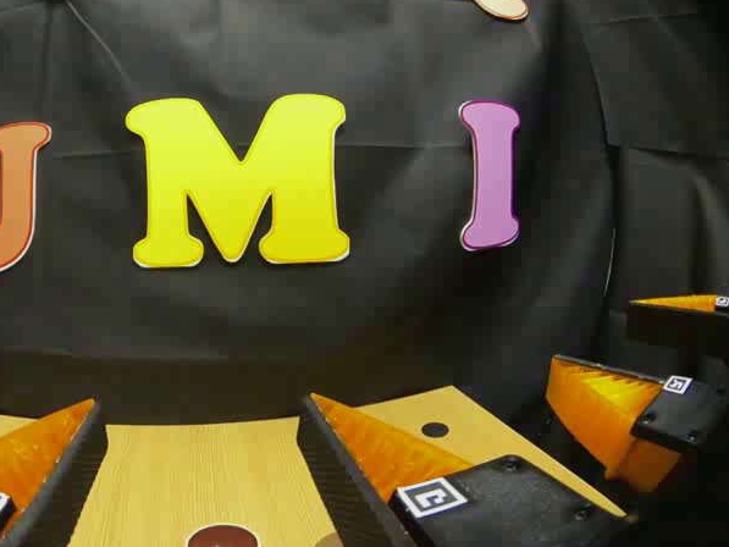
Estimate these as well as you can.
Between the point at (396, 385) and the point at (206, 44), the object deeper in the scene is the point at (396, 385).
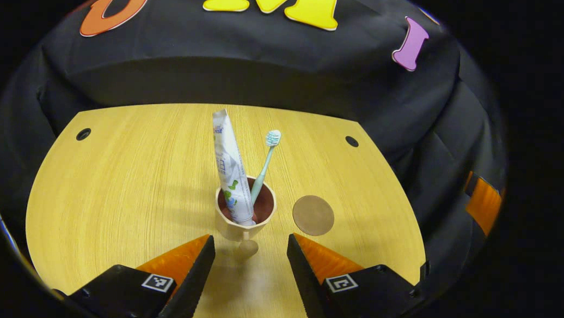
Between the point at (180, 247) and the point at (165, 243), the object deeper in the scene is the point at (165, 243).
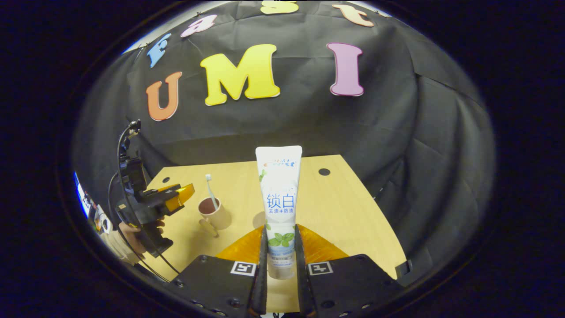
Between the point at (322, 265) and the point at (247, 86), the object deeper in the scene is the point at (247, 86).
